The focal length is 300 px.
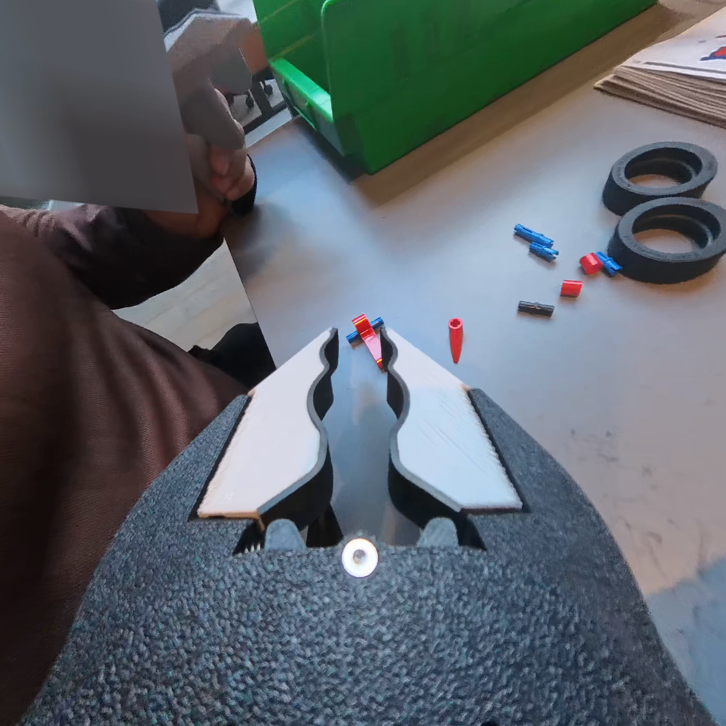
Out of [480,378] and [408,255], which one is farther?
[408,255]

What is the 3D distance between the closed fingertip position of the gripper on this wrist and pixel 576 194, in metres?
0.158

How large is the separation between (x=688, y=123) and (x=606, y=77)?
0.075 m

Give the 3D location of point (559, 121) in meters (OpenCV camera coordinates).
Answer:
(0.139, -0.171, 0.216)

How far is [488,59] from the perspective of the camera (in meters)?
0.221

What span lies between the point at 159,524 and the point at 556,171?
263 millimetres

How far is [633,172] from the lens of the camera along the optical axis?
0.566 ft

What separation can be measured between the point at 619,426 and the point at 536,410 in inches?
1.17

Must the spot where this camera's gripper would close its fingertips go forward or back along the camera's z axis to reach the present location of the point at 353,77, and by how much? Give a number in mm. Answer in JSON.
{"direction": "forward", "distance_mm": 42}

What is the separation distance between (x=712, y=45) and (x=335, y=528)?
34.7cm

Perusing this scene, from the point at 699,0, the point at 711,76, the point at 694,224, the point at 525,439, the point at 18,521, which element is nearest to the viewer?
the point at 525,439

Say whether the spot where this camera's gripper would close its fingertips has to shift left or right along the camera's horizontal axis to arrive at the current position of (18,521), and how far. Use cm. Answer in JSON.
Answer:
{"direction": "left", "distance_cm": 13.1}

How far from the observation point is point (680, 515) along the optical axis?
0.106 meters

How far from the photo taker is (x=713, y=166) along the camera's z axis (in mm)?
147

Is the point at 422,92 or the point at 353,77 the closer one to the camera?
the point at 353,77

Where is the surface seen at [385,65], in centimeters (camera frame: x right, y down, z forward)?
(1.5, -19.3, 19.8)

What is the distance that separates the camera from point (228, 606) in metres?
0.046

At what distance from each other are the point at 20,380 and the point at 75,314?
0.064 m

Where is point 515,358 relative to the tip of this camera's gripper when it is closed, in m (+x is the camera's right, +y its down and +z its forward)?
(0.075, 0.012, -0.004)

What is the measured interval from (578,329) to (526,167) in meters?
0.130

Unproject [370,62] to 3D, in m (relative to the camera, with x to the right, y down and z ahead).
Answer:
(0.005, -0.190, 0.192)

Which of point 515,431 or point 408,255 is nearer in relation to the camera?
point 515,431

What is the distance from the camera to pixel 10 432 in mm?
124

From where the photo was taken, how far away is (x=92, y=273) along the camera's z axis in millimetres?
286

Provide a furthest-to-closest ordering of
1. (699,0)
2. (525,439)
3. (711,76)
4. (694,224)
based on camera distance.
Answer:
(699,0) > (711,76) > (694,224) > (525,439)

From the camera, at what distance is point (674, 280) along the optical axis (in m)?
0.140

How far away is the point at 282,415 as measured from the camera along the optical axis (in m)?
0.086
